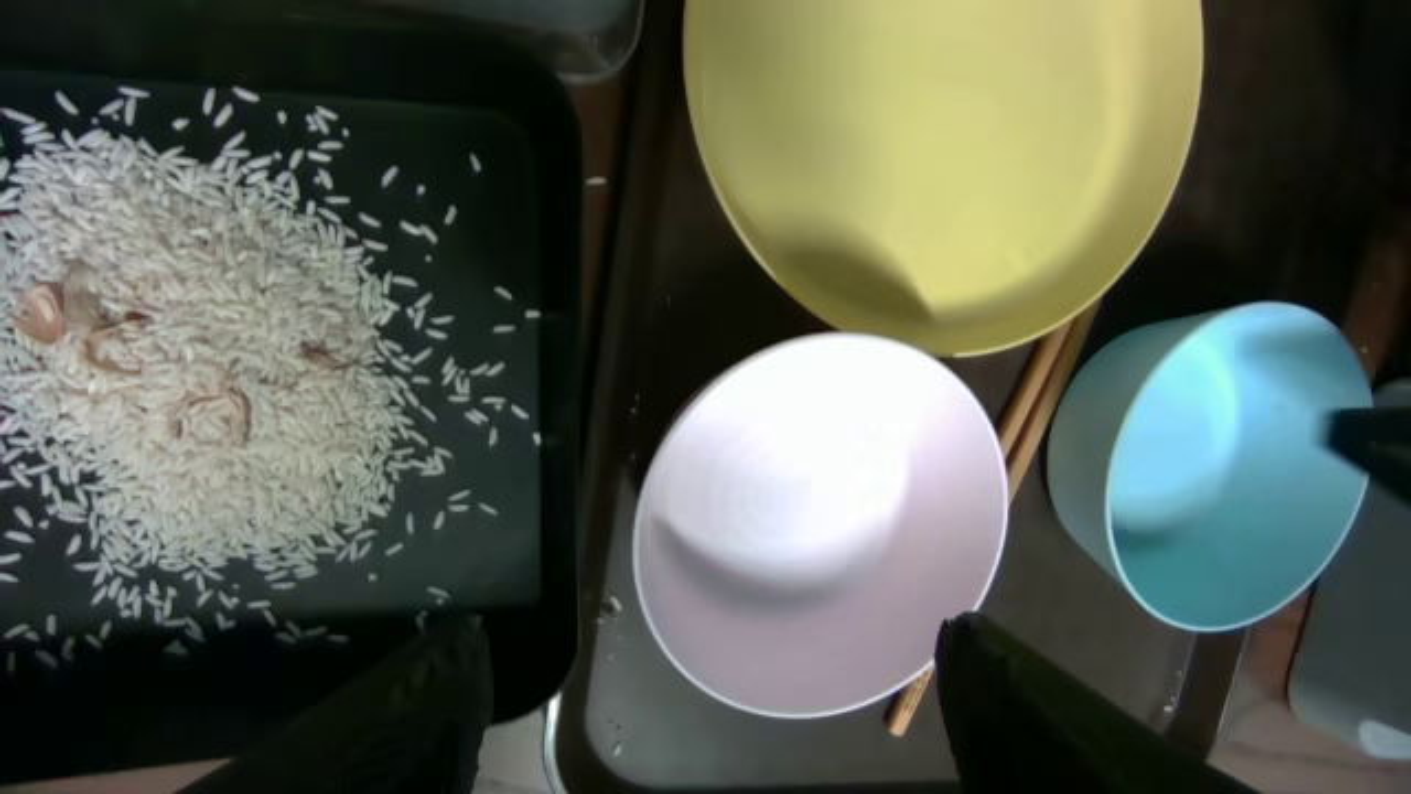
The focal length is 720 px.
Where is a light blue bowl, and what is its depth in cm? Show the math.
Pixel: (1207, 499)
Opposite edges: (1111, 344), (1331, 555)
Size in the image = √((1331 - 1111)² + (555 - 344)²) = 305 px
Actual size ≈ 11.7 cm
Depth = focal length · actual size / size in the image = 720 · 11.7 / 305 = 27.6 cm
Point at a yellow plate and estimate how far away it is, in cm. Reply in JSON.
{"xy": [942, 140], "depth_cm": 24.9}
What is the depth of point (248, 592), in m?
0.220
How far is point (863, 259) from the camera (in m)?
0.249
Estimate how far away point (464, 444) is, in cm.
22.9
